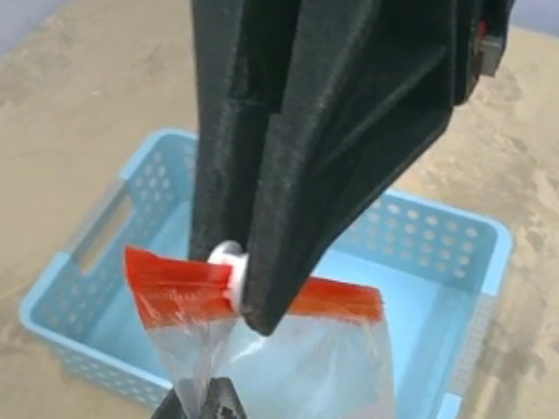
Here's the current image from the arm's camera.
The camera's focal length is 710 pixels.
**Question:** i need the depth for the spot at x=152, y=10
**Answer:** 855 millimetres.

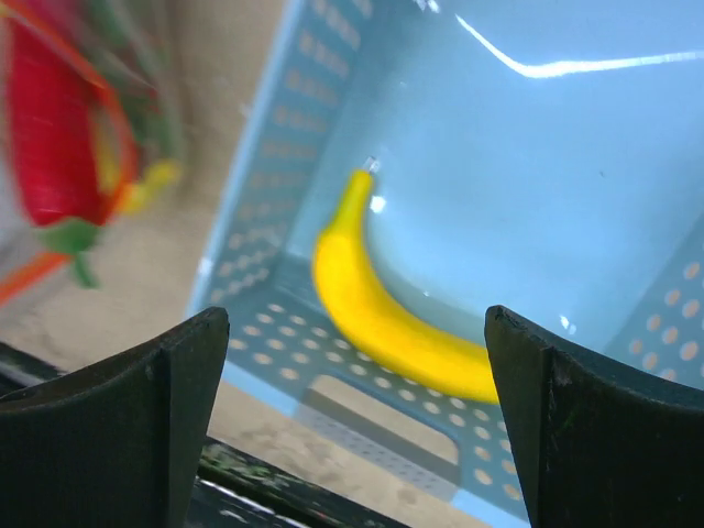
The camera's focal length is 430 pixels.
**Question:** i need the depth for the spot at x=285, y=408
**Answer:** 197 millimetres.

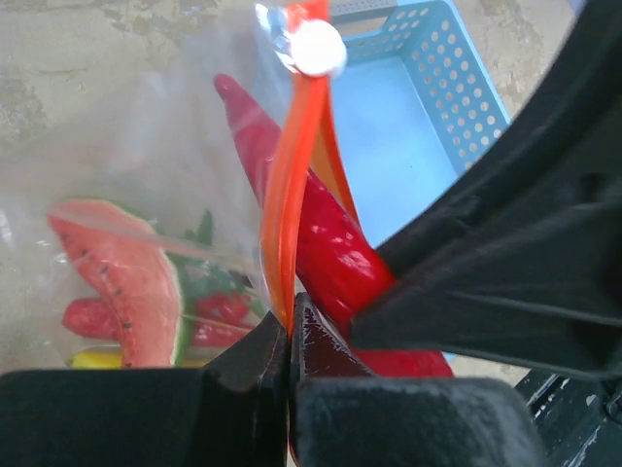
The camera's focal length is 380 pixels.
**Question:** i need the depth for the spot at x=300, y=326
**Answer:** 105 millimetres.

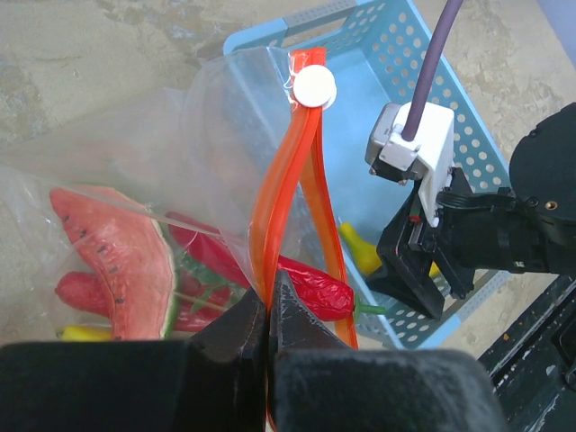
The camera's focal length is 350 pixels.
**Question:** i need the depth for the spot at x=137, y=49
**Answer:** 328 millimetres.

